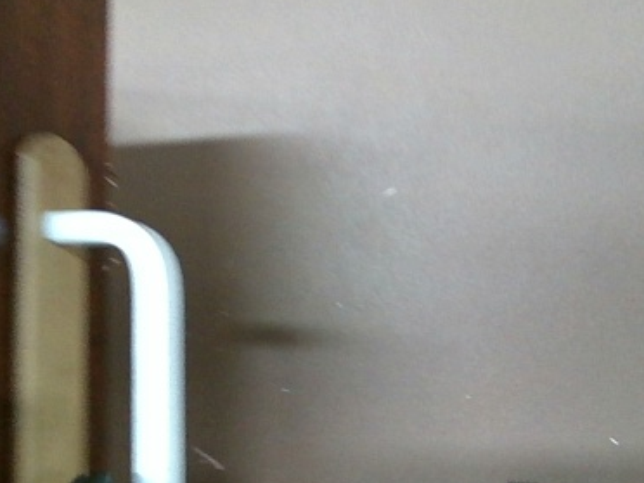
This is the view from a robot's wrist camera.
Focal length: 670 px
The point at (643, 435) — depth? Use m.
Its depth is about 0.276 m.
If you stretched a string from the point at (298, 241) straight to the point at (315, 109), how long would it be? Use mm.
My estimate is 62 mm.
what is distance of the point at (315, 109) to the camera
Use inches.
Roughly 12.4 in from the viewpoint.
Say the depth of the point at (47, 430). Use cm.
Estimated at 17.1 cm.
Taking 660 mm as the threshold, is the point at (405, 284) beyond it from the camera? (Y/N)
N.
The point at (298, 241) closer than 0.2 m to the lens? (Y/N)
N.
